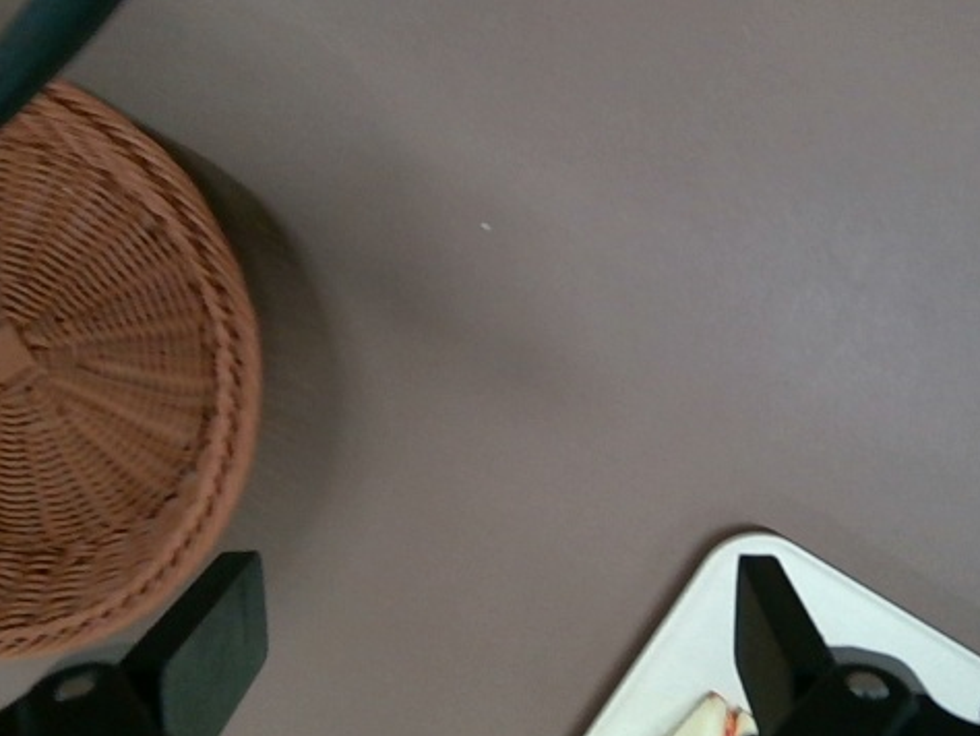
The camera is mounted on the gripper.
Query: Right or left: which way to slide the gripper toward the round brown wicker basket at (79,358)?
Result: left
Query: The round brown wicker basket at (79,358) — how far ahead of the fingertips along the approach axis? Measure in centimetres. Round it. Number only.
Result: 25
